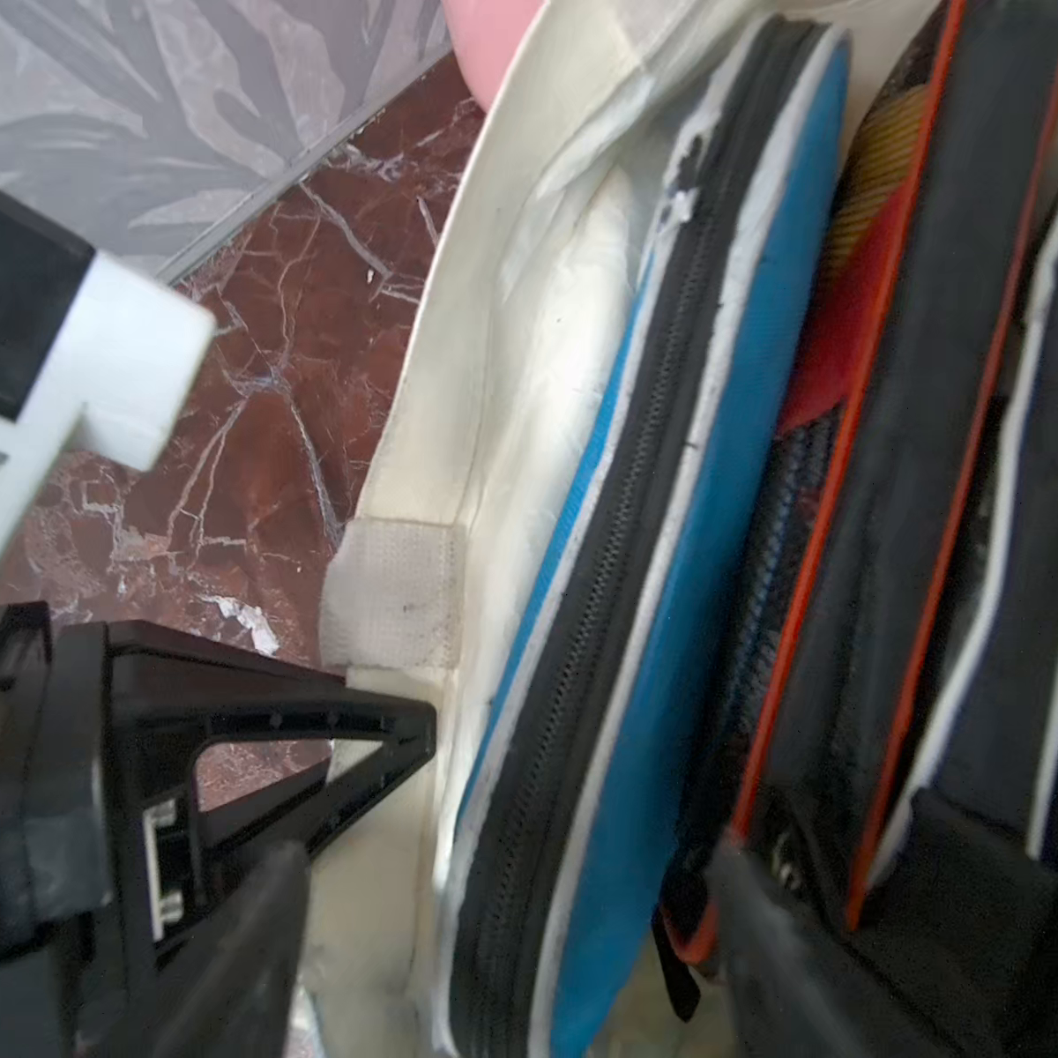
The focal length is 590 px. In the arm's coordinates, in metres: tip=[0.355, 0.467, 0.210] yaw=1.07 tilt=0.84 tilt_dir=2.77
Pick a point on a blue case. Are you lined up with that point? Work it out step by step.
Blue case: pixel (683, 551)
Where the gripper would land if lowered vertically: (517, 861)
Gap right in the picture: about 0.033 m
Gap up in the picture: about 0.051 m
Picture right, in the arm's axes = (cos(yaw), sin(yaw)) = (cos(1.07), sin(1.07)) = (0.480, 0.877)
Picture up, in the arm's axes = (-sin(yaw), cos(yaw)) = (-0.877, 0.480)
Move = gap right * picture right + gap up * picture up = 0.033 * (0.480, 0.877) + 0.051 * (-0.877, 0.480) = (-0.029, 0.053) m
Target = tip + move = (0.355, 0.467) + (-0.029, 0.053) = (0.326, 0.520) m
Length of the move = sqrt((-0.029)^2 + 0.053^2) = 0.060 m
Lined up (within 0.02 m)? 0.060 >= 0.02, so no
